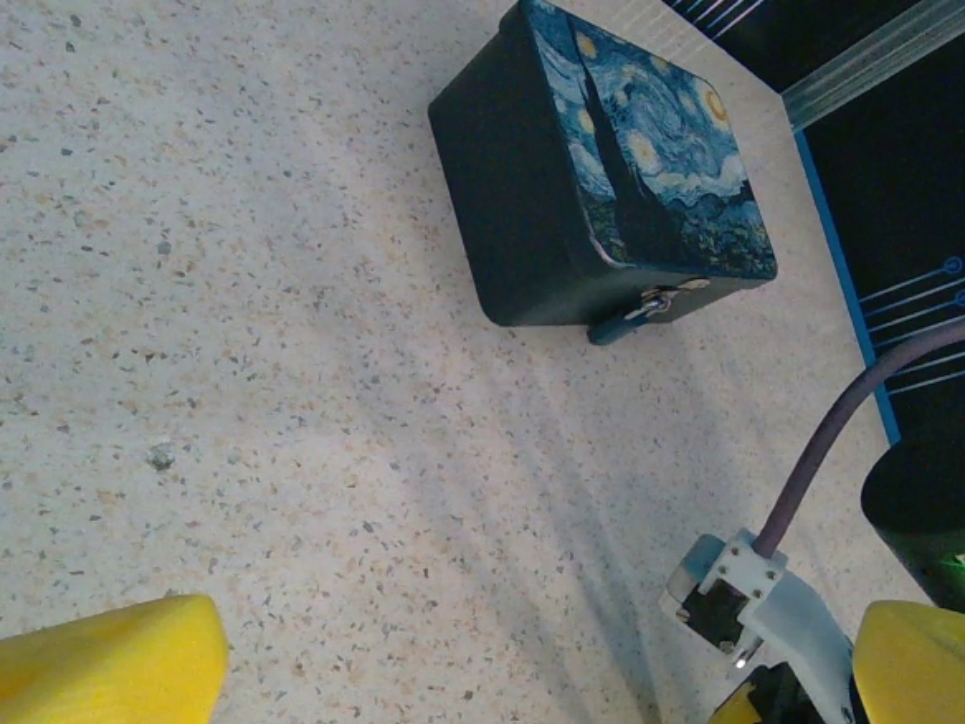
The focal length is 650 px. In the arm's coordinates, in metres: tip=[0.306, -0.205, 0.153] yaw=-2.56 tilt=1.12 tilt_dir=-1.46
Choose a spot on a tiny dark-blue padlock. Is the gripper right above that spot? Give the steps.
Tiny dark-blue padlock: pixel (633, 318)
Where the gripper would land: (208, 664)
Error right in the picture ≈ 0.166 m
Error up in the picture ≈ 0.177 m
Picture right, in the arm's axes = (cos(yaw), sin(yaw)) = (cos(-2.56), sin(-2.56)) = (-0.836, -0.549)
Picture up, in the arm's axes = (-sin(yaw), cos(yaw)) = (0.549, -0.836)
Move = error right × picture right + error up × picture up = 0.166 × (-0.836, -0.549) + 0.177 × (0.549, -0.836) = (-0.042, -0.239) m
New position = tip + move = (0.306, -0.205) + (-0.042, -0.239) = (0.264, -0.444) m
Distance to move = √((-0.042)² + (-0.239)²) = 0.243 m
Lined up (within 0.02 m)? 0.243 ≥ 0.02, so no
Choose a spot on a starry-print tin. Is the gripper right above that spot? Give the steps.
Starry-print tin: pixel (612, 166)
Where the gripper would land: (208, 664)
Error right in the picture ≈ 0.098 m
Error up in the picture ≈ 0.204 m
Picture right, in the arm's axes = (cos(yaw), sin(yaw)) = (cos(-2.56), sin(-2.56)) = (-0.836, -0.549)
Picture up, in the arm's axes = (-sin(yaw), cos(yaw)) = (0.549, -0.836)
Move = error right × picture right + error up × picture up = 0.098 × (-0.836, -0.549) + 0.204 × (0.549, -0.836) = (0.030, -0.224) m
New position = tip + move = (0.306, -0.205) + (0.030, -0.224) = (0.336, -0.429) m
Distance to move = √(0.030² + (-0.224)²) = 0.226 m
Lined up (within 0.02 m)? 0.226 ≥ 0.02, so no
